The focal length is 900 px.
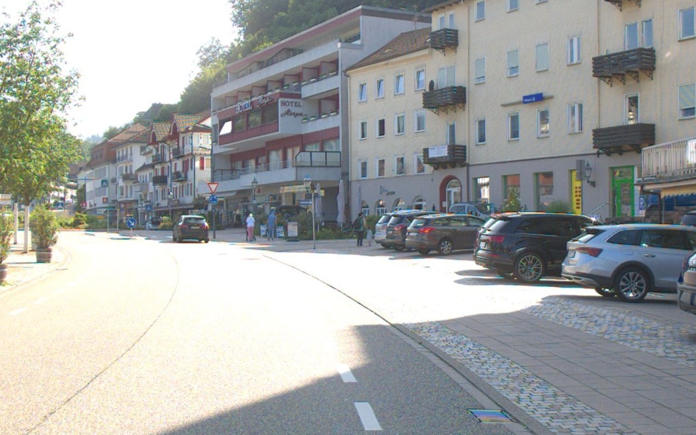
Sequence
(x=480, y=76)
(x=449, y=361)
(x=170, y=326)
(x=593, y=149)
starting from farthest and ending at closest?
(x=480, y=76)
(x=593, y=149)
(x=170, y=326)
(x=449, y=361)

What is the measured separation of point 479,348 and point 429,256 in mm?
22752

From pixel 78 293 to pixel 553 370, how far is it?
44.4 feet

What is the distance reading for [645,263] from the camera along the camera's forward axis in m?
17.3

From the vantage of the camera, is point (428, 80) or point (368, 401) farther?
point (428, 80)

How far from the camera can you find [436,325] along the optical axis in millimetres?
13627

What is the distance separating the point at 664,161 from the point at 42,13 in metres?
19.6

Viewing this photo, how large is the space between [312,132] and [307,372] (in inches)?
2702

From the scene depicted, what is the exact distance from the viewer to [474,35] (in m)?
58.4

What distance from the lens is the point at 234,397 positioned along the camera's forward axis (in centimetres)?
805

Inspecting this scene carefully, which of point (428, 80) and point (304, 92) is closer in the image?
point (428, 80)

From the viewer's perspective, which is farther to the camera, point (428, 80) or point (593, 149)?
point (428, 80)

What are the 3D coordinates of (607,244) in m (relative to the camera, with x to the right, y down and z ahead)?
(5.03, 0.49, 17.47)

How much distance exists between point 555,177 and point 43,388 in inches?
1818

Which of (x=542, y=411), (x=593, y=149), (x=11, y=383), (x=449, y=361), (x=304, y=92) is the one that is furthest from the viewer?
(x=304, y=92)

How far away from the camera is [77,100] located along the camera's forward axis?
2944cm

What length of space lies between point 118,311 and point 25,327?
2180mm

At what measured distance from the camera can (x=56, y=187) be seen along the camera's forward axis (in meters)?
40.3

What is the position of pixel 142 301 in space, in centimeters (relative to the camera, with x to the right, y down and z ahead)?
(-401, 156, 1770)

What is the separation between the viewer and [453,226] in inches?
1344

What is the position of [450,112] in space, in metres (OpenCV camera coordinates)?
(6.86, -6.66, 60.22)

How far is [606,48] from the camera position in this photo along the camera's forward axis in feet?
161

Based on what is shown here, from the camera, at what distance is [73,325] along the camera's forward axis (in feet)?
46.0
